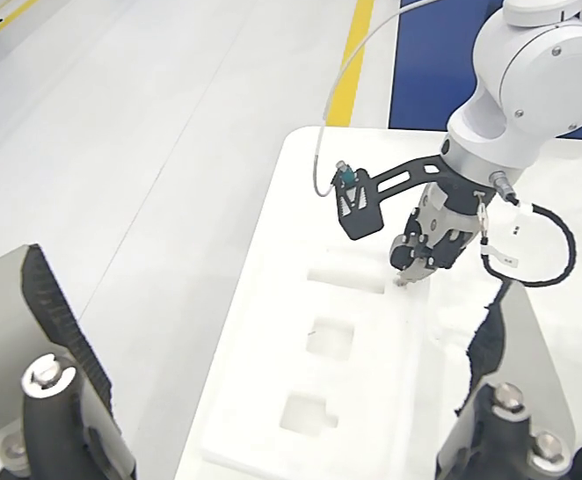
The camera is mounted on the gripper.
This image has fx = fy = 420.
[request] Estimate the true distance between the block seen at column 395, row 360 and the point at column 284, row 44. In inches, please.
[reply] About 83.3 in.
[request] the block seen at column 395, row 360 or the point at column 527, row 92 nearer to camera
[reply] The point at column 527, row 92.
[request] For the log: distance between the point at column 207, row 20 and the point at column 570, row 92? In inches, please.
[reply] About 102.0 in.
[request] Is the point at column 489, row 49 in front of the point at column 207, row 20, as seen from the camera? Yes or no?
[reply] Yes.
